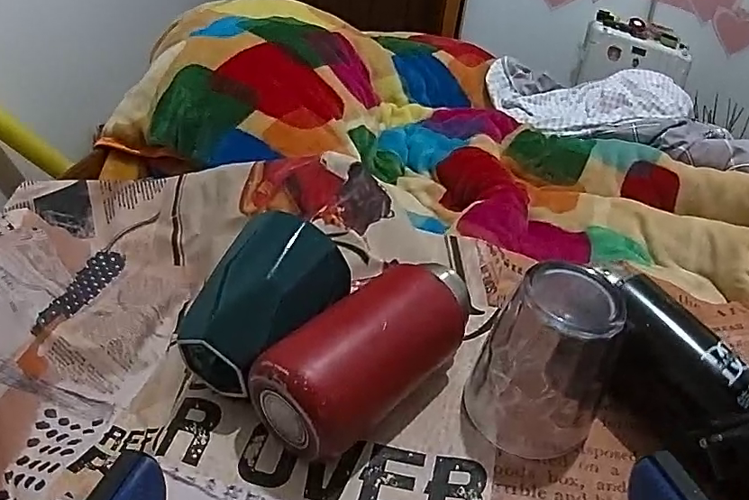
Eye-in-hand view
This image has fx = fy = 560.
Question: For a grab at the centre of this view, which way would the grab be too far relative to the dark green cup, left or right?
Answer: Right.

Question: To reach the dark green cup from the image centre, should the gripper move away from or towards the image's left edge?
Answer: Towards.

